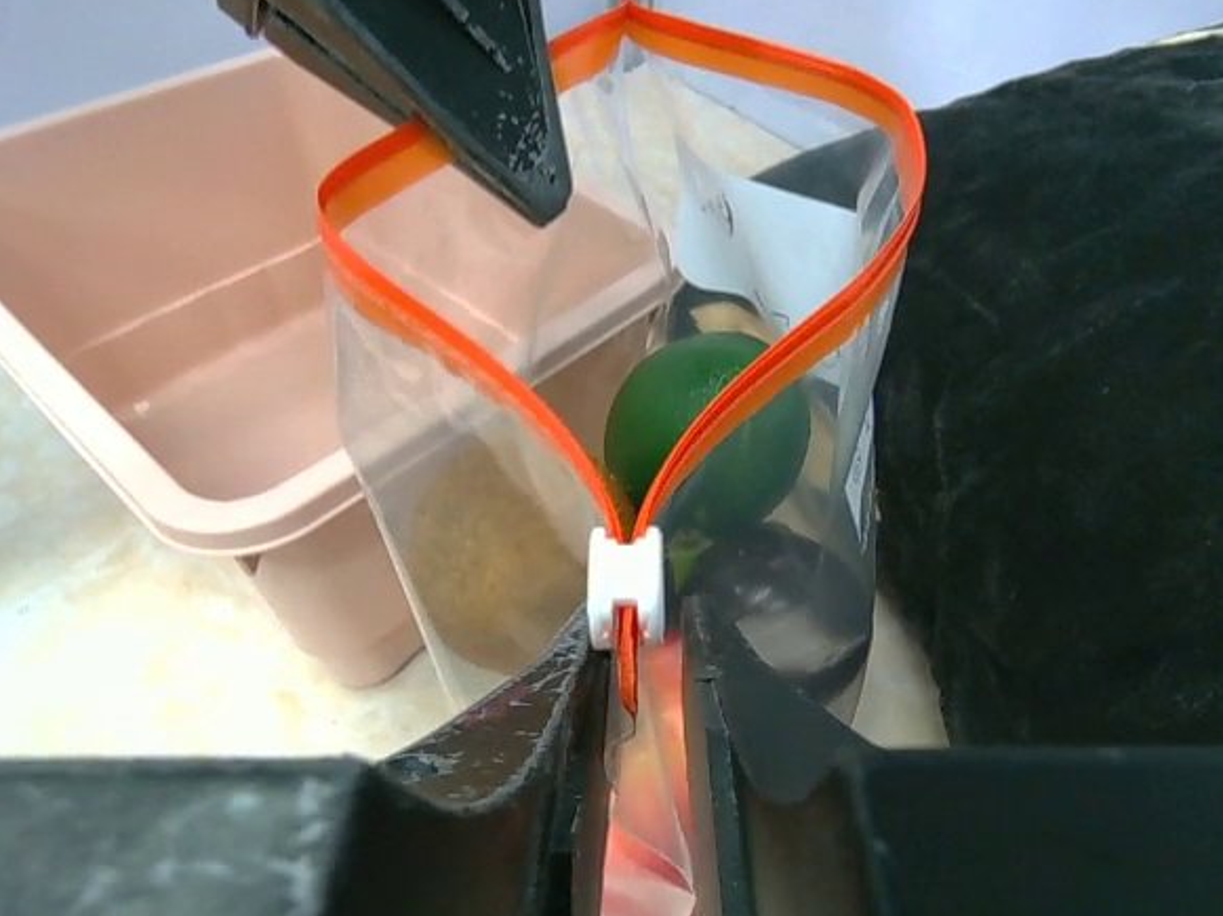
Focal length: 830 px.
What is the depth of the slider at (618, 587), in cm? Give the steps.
True span: about 1.2 cm
Edge pixels: (587, 589), (663, 586)
Apparent span = sqrt((663 - 587)^2 + (589 - 586)^2) = 76 px
Depth = focal length * true span / apparent span = 830 * 1.2 / 76 = 13.1 cm
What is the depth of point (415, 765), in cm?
7.6
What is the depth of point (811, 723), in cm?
8.9
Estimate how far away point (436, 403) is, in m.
0.157
